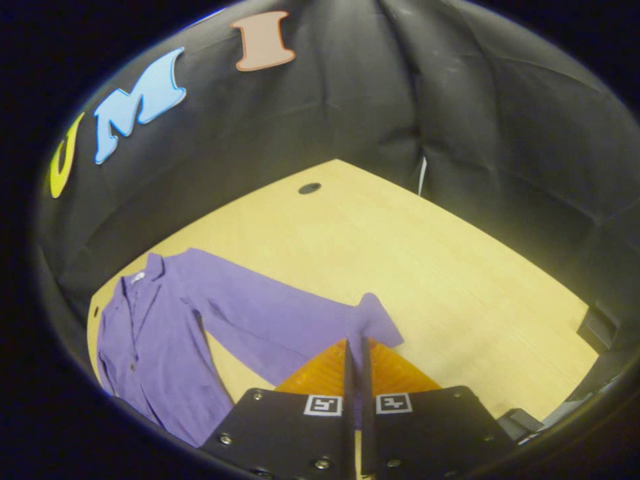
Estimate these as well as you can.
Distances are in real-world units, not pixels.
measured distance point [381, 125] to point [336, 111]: 13.1 centimetres.
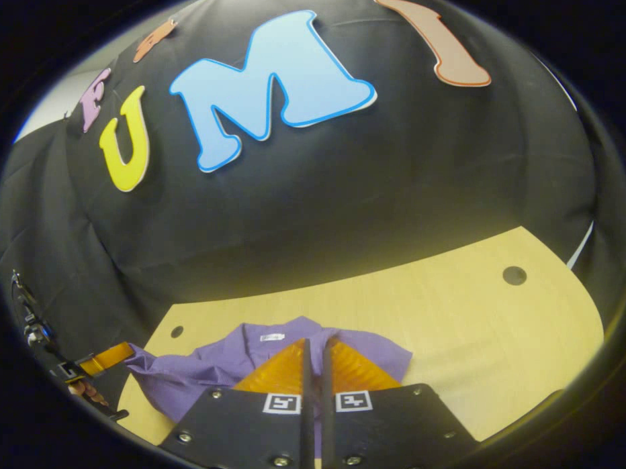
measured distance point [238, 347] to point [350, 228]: 34.4 centimetres.
